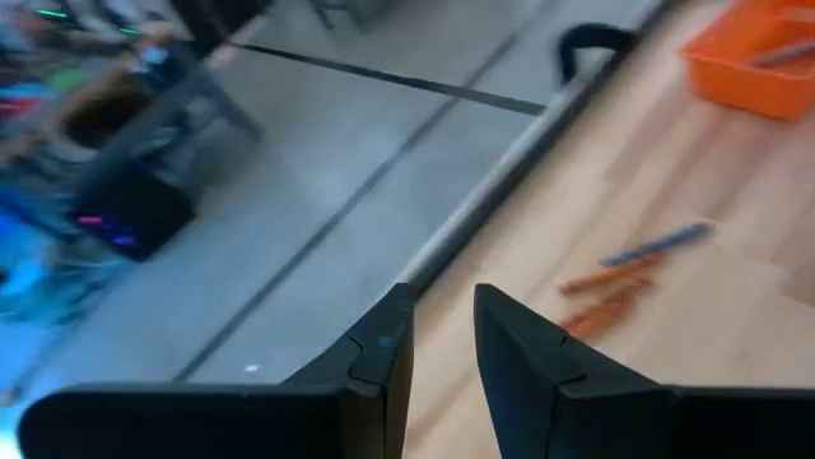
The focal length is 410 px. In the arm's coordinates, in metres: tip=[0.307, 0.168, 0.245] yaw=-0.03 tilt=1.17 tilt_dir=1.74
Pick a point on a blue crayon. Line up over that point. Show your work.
Blue crayon: pixel (697, 230)
Going straight down, the gripper lands: below the picture
Gap right in the picture: about 0.144 m
Gap up in the picture: about 0.179 m
Picture right, in the arm's axes = (cos(yaw), sin(yaw)) = (cos(-0.03), sin(-0.03)) = (1.000, -0.030)
Picture up, in the arm's axes = (-sin(yaw), cos(yaw)) = (0.030, 1.000)
Move = gap right * picture right + gap up * picture up = 0.144 * (1.000, -0.030) + 0.179 * (0.030, 1.000) = (0.149, 0.175) m
Goal = tip + move = (0.307, 0.168) + (0.149, 0.175) = (0.456, 0.343) m
Length of the move = sqrt(0.149^2 + 0.175^2) = 0.230 m
Lined up before the move (within 0.02 m)? 0.230 >= 0.02, so no
